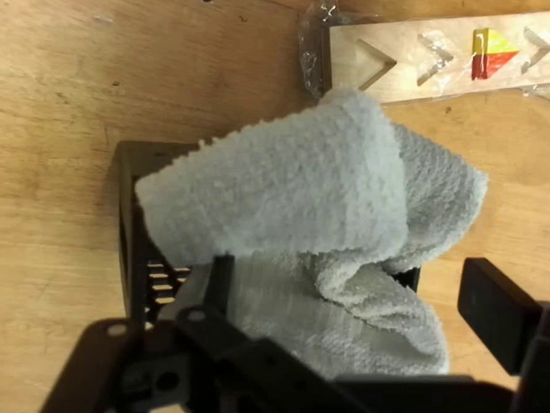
Range to the spot at pixel <42, 182> (centimeters)? Roughly is fine. -> It's roughly 27 cm from the lens.
Less than 40 cm between the lens and the white towel near <275, 189>? -> yes
Estimate depth: the spot at pixel <479, 86>. (in centimeters) Roughly is fine. -> Roughly 35 cm from the viewpoint.
Distance of the spot at pixel <463, 133> from the lens (centimeters)? Roughly is fine. -> It's roughly 38 cm from the lens.
